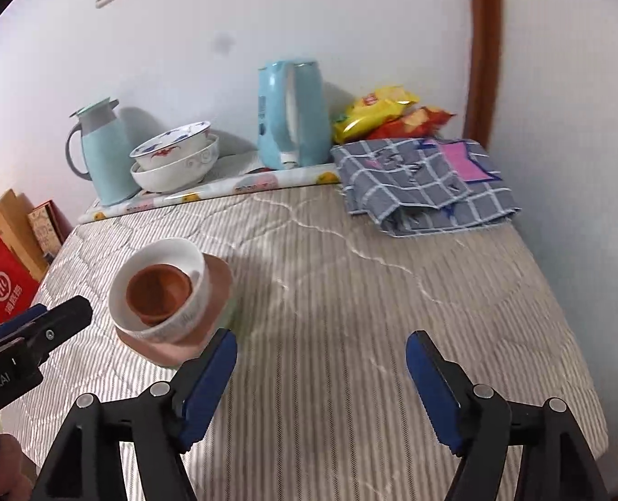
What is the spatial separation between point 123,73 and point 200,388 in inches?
28.03

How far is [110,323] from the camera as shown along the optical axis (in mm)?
308

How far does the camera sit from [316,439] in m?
0.202

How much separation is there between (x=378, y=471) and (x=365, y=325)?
14.9 centimetres

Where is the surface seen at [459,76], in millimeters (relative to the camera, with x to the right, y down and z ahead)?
(343, -413, 493)

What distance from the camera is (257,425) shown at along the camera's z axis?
215 millimetres

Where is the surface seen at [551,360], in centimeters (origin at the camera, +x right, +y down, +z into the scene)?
(27.0, 12.1, 20.7)

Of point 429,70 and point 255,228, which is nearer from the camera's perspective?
point 255,228

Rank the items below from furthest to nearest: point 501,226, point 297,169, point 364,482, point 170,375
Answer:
point 297,169 > point 501,226 > point 170,375 > point 364,482

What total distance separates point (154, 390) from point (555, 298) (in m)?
0.417

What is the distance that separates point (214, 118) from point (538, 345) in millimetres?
709

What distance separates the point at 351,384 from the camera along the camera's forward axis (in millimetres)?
235

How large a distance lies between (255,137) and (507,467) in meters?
0.712

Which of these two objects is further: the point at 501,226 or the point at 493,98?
the point at 493,98

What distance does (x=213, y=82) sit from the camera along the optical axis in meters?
0.505

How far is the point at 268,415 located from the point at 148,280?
185mm

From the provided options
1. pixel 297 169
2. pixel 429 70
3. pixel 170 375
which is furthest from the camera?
pixel 429 70

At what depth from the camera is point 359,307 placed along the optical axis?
29.3cm

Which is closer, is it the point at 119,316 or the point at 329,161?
the point at 119,316

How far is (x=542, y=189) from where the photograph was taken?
38.8 cm

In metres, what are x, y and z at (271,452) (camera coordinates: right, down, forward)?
(-0.035, 0.175, 0.196)

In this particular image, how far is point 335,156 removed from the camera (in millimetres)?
429

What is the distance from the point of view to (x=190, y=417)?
0.066 metres
